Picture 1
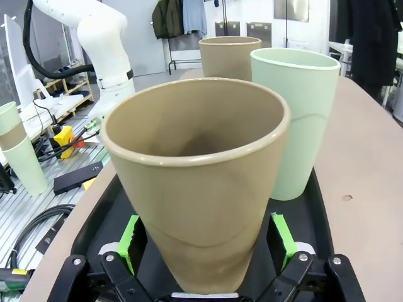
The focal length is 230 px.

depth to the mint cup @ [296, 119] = 176 mm
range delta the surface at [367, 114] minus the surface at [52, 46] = -2160 mm
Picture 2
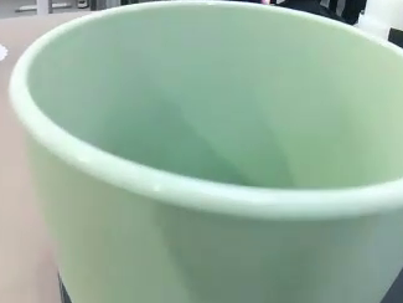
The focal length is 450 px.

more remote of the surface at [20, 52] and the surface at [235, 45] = The surface at [20, 52]
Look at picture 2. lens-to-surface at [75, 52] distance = 95 mm
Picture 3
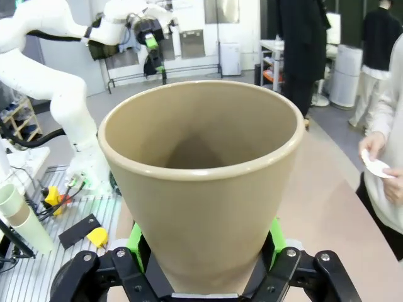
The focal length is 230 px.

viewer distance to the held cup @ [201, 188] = 62 mm
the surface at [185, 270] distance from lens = 103 mm
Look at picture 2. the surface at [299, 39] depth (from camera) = 106 mm
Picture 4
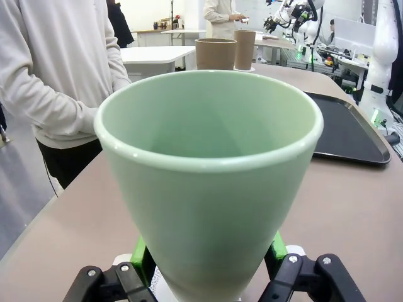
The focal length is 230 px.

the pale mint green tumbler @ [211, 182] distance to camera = 52 mm
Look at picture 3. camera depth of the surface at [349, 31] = 3329 mm
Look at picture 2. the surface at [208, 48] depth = 112 mm
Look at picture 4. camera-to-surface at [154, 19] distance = 4453 mm
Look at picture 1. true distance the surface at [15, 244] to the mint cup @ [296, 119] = 576 mm
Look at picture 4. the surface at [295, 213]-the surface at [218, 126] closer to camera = The surface at [218, 126]
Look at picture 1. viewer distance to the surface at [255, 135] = 115 mm
